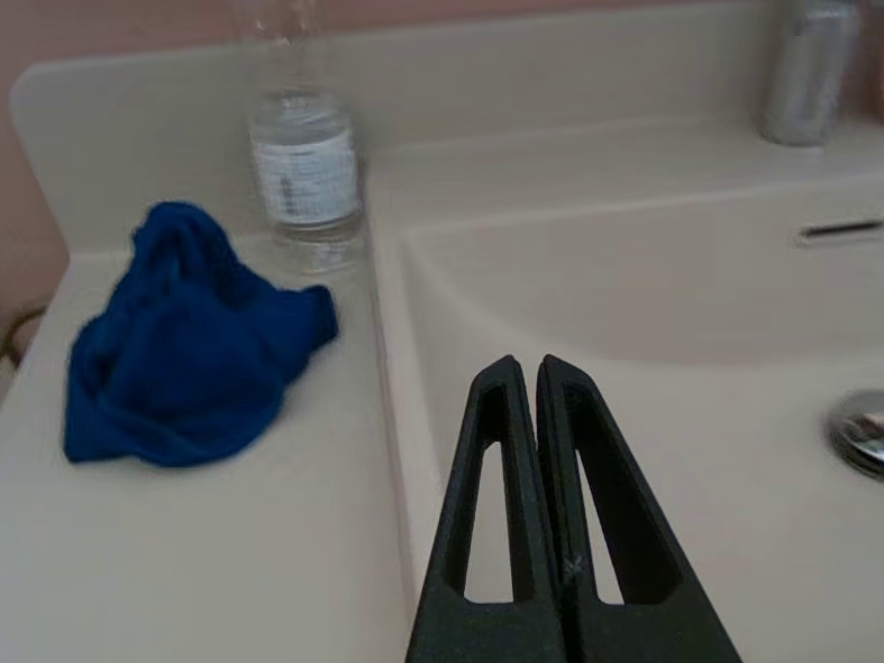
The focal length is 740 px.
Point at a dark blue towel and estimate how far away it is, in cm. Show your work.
Location: (197, 346)
Endpoints: (102, 313), (271, 421)
Apparent size = sqrt((271 - 102)^2 + (421 - 313)^2) = 201 px
Real size ≈ 10.0 cm
Depth = focal length * real size / apparent size = 740 * 10.0 / 201 = 36.8 cm
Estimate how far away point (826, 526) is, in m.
0.415
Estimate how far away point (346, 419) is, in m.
0.394
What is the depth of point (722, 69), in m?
0.528
